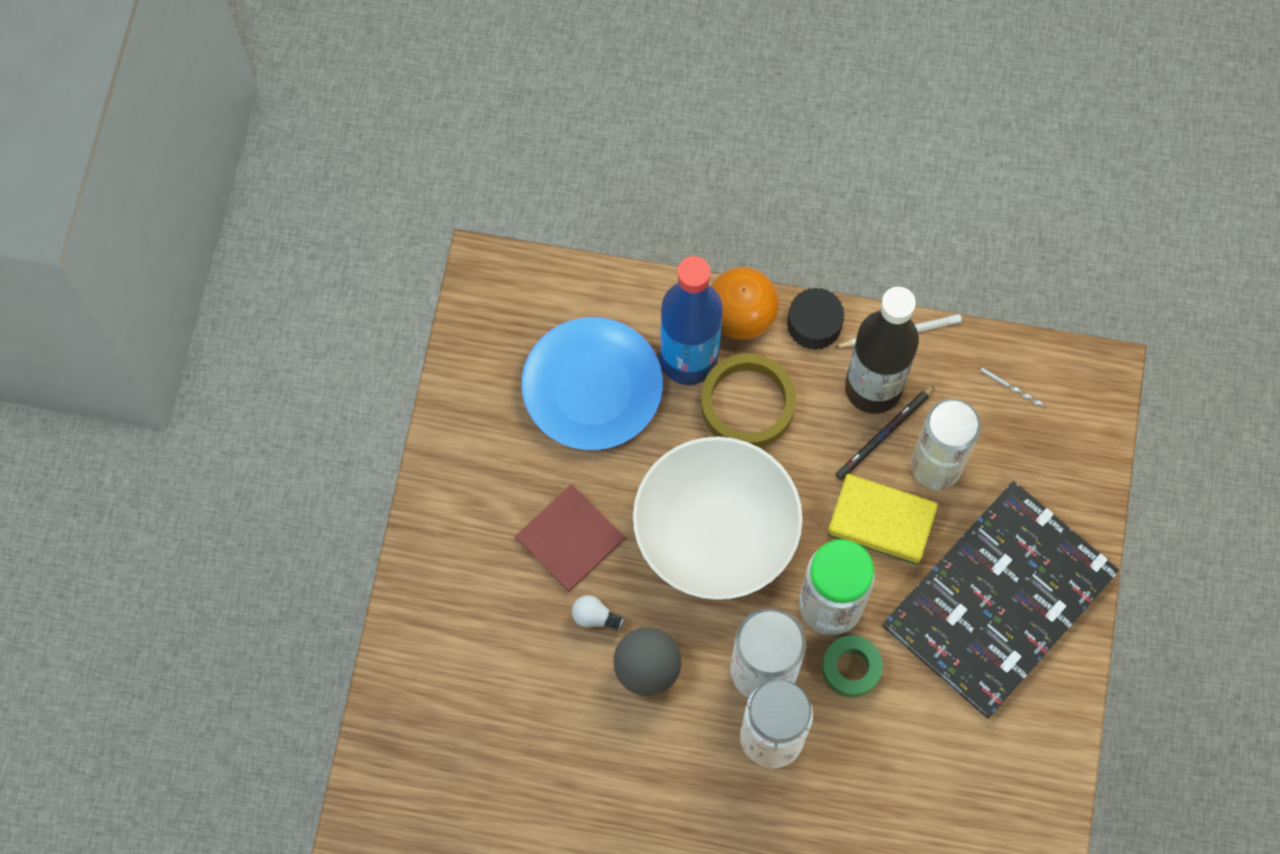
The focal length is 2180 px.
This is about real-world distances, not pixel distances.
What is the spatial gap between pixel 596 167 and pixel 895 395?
1174mm

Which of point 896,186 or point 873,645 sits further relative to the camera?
point 896,186

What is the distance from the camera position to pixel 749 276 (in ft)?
7.28

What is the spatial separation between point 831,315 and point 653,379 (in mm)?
194

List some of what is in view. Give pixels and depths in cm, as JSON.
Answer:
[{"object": "bulb", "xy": [595, 614], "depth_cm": 214.2}, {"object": "plate", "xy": [592, 383], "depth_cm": 224.5}]

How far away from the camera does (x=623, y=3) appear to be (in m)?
3.36

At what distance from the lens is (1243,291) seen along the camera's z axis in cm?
320.6

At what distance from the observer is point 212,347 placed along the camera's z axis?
3178mm

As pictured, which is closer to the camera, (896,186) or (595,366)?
(595,366)

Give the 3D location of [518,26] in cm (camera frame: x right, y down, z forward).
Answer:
(-18.6, -61.4, 334.7)

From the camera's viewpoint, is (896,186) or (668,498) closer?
(668,498)

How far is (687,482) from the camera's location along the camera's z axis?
86.60 inches

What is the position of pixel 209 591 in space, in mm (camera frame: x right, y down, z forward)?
(-603, 231, 3060)

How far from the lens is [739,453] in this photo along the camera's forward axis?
7.162ft

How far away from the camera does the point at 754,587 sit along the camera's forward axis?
212.6 centimetres

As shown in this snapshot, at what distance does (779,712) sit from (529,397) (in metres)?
0.44

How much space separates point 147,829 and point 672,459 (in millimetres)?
1164

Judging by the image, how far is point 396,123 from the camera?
3294 millimetres
